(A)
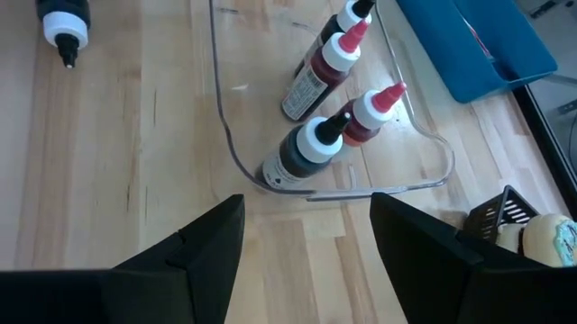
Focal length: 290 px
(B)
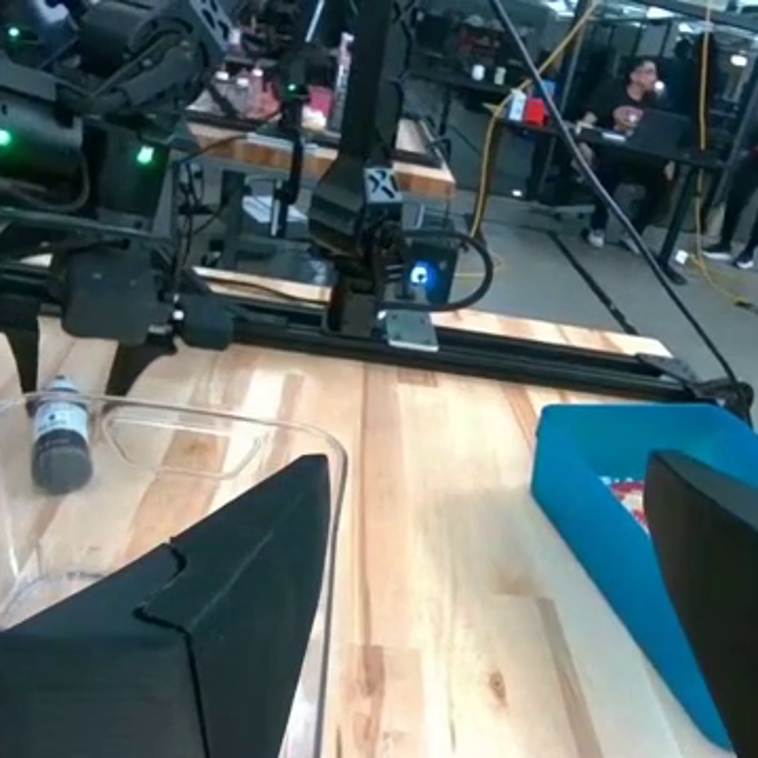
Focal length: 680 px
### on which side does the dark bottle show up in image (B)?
Left

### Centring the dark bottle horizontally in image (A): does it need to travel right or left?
Right

